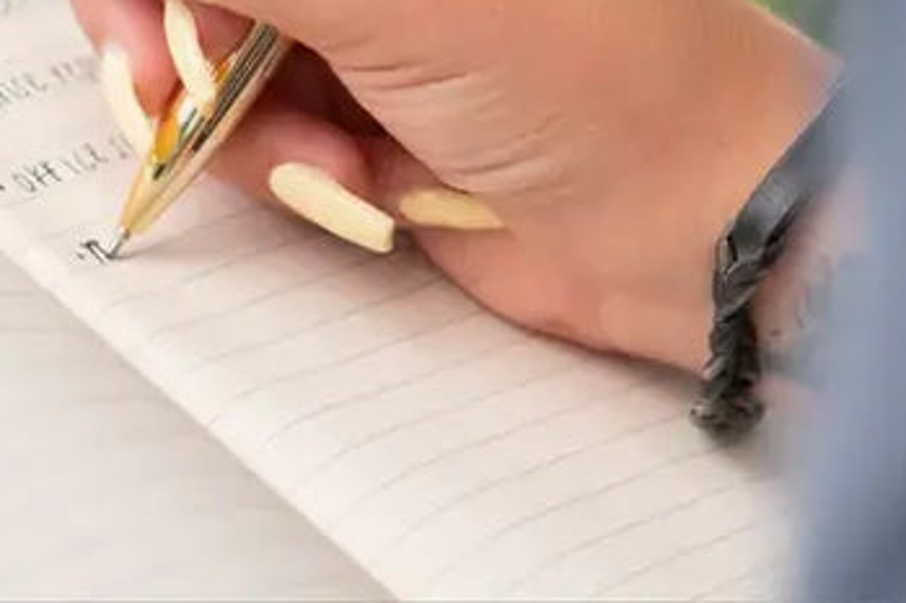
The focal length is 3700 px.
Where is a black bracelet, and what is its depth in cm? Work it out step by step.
Location: (746, 278)
Edges: (710, 433), (829, 89)
Apparent span = √((829 − 710)² + (433 − 89)²) = 364 px
Physical span ≈ 4.6 cm
Distance from the camera = focal length × physical span / apparent span = 3700 × 4.6 / 364 = 46.8 cm
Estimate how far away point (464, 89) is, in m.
0.473
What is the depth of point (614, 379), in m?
0.474
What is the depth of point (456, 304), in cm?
48.0
